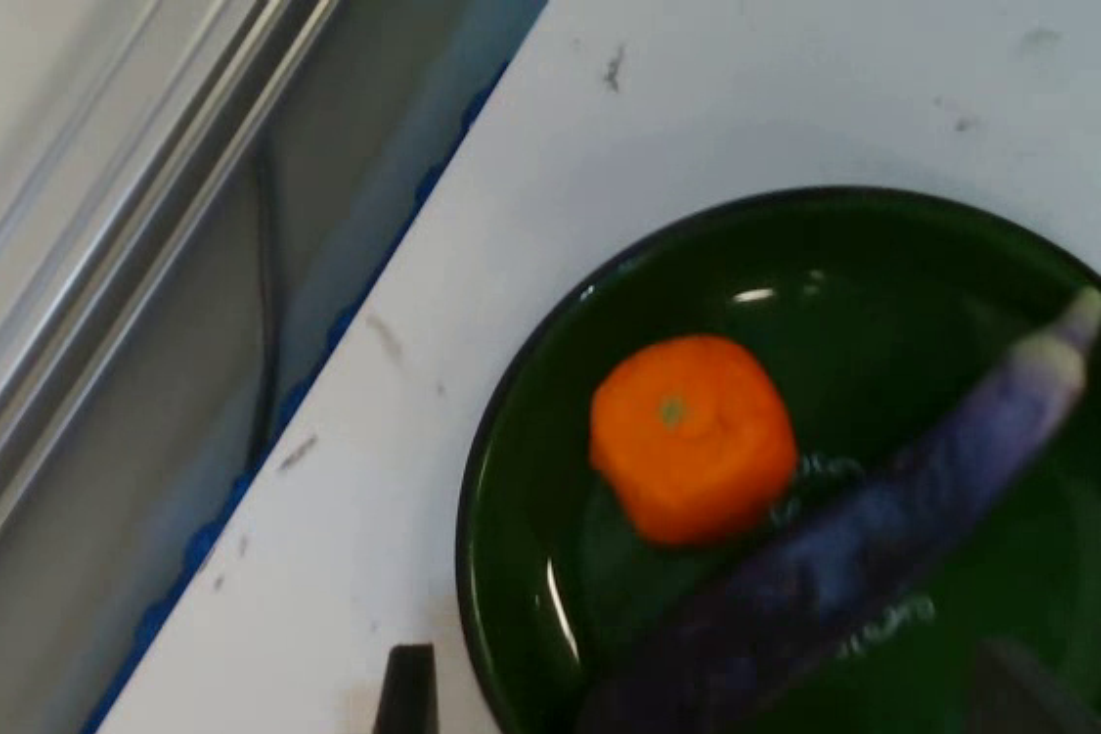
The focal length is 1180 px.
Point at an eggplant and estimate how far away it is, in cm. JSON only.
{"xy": [828, 568], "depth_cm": 34.3}
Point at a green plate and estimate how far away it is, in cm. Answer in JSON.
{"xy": [904, 294], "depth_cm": 38.4}
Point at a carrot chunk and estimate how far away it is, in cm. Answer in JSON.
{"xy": [693, 435], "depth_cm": 35.0}
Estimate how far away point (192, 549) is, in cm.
66.9
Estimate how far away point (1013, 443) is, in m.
0.344
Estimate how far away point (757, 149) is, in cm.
42.0
